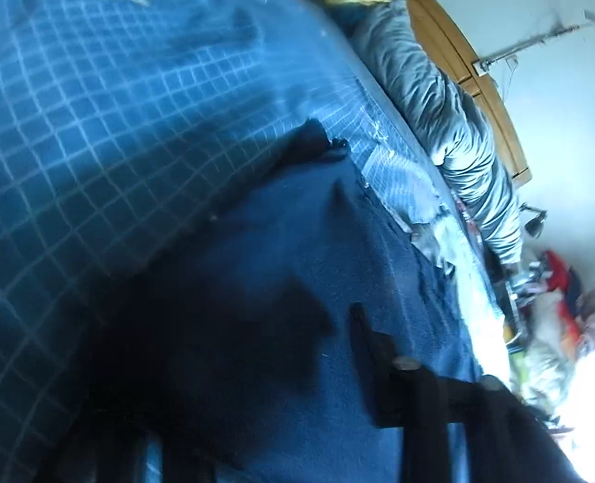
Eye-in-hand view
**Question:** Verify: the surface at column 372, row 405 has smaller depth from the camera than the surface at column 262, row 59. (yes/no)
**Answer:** Yes

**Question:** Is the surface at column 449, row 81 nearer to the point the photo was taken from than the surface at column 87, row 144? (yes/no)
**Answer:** No

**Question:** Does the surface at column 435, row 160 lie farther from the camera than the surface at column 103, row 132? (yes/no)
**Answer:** Yes

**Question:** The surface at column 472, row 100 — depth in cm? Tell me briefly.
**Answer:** The surface at column 472, row 100 lies at roughly 103.6 cm from the camera.

